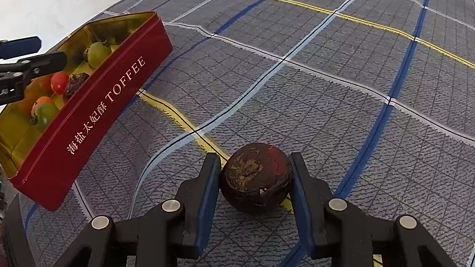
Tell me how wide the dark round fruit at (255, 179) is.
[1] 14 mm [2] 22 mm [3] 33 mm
3

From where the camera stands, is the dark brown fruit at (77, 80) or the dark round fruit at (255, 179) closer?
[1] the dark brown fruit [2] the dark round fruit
2

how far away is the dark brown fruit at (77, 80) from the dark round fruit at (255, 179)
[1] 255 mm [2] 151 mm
1

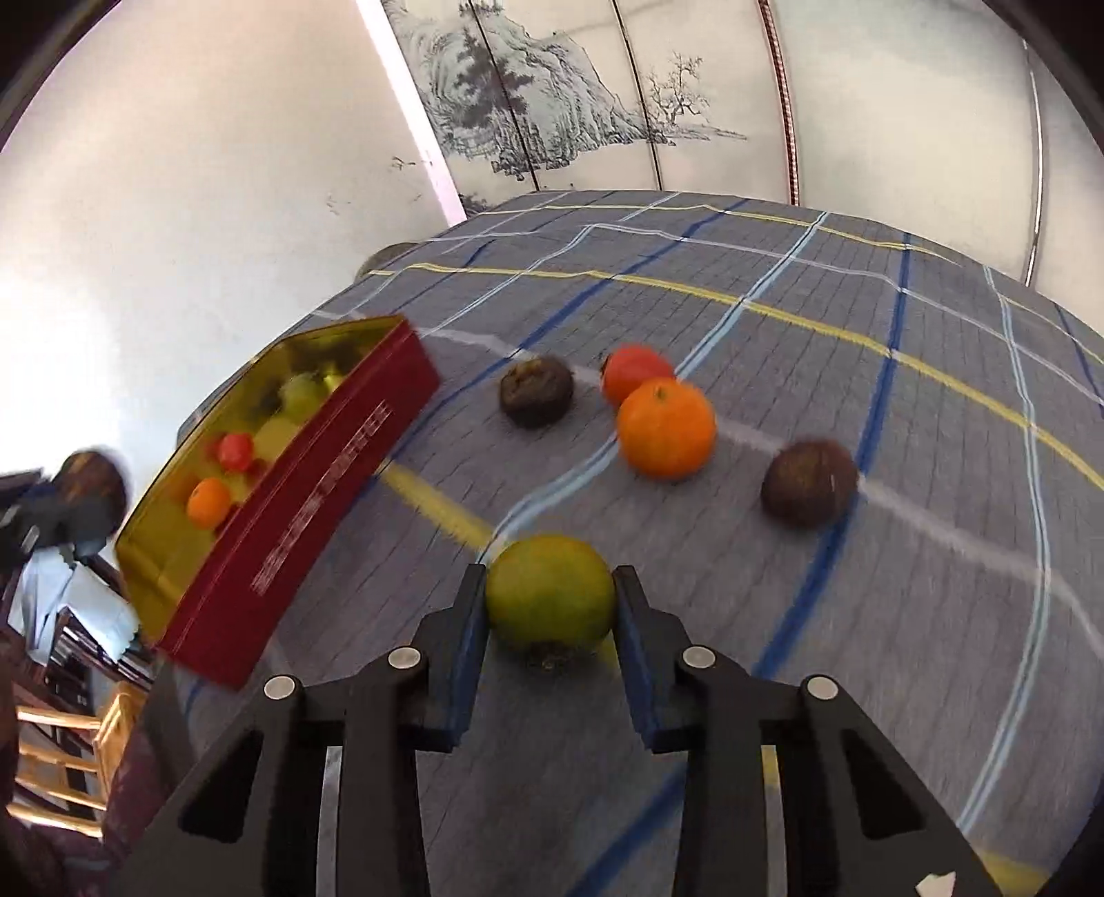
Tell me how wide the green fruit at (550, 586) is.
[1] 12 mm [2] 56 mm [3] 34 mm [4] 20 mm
3

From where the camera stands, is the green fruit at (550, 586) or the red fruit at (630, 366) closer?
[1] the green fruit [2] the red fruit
1

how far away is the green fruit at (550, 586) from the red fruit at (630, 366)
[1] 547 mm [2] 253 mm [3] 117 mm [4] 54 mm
3

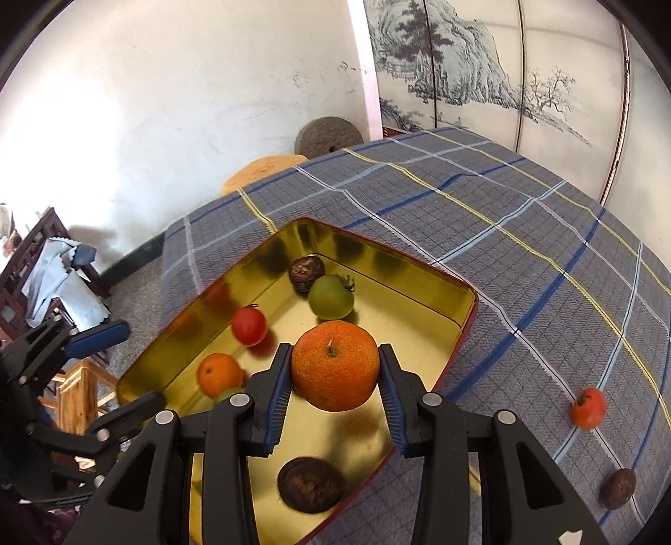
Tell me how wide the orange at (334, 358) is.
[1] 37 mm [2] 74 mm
1

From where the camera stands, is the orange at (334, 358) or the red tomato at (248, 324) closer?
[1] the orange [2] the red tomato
1

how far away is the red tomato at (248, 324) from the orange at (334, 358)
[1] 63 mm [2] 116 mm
2

